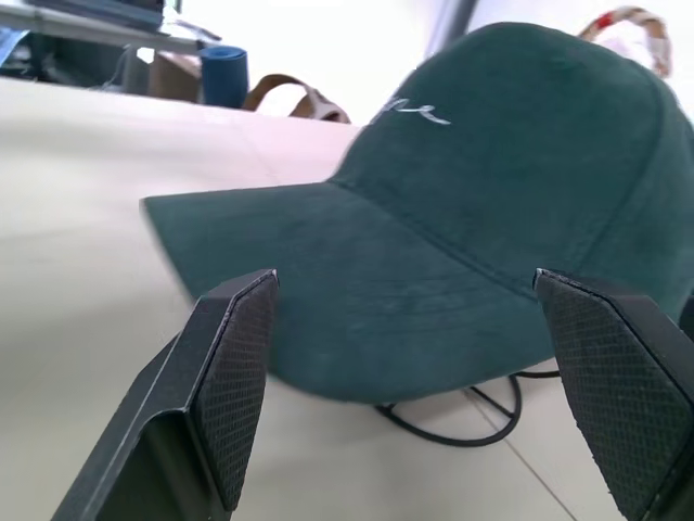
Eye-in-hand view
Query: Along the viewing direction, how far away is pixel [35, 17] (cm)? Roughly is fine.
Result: It's roughly 85cm from the lens.
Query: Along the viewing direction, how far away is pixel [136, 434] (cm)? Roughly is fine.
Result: It's roughly 5cm from the lens.
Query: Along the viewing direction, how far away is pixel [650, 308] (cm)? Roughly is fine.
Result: It's roughly 7cm from the lens.
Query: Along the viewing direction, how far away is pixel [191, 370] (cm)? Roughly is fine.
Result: It's roughly 6cm from the lens.
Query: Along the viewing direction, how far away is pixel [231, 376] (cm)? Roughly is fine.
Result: It's roughly 7cm from the lens.
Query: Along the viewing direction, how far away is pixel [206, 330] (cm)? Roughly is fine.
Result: It's roughly 7cm from the lens.
